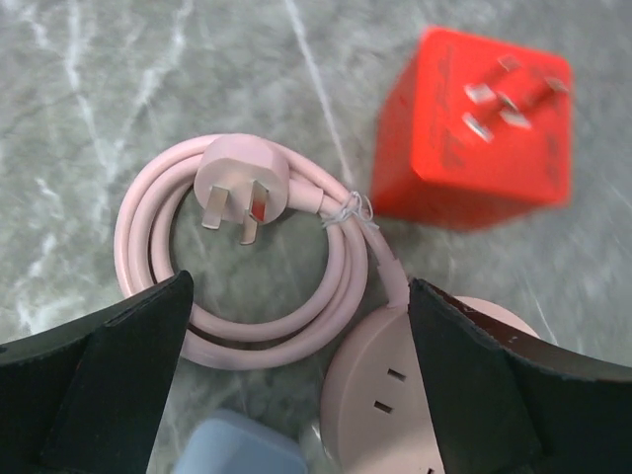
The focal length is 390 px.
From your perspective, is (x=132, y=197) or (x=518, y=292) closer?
(x=132, y=197)

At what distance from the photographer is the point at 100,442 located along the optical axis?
0.088m

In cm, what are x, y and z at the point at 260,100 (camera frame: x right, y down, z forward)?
(-2.6, -6.6, 18.3)

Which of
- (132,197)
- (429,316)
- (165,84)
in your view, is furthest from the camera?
(165,84)

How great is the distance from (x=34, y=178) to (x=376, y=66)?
166mm

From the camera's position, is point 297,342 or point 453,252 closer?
point 297,342

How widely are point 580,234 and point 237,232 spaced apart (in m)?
0.182

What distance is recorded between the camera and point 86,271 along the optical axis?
0.512ft

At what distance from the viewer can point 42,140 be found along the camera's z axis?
0.527 ft

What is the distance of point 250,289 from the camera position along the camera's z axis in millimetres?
168

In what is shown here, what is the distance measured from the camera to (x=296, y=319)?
163 millimetres

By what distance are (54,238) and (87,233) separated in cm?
1.2

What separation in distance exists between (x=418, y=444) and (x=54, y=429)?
0.392 feet

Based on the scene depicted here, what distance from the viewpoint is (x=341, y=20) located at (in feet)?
0.652

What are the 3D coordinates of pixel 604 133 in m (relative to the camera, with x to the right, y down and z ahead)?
(0.169, -0.062, 0.223)

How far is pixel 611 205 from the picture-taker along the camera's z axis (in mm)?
215

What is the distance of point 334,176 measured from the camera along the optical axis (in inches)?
7.26

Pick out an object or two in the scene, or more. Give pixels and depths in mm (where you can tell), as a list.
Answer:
- round pink power strip (395,385): 144 mm
- coiled pink cable (237,247)
- bright red plug (475,128): 134 mm
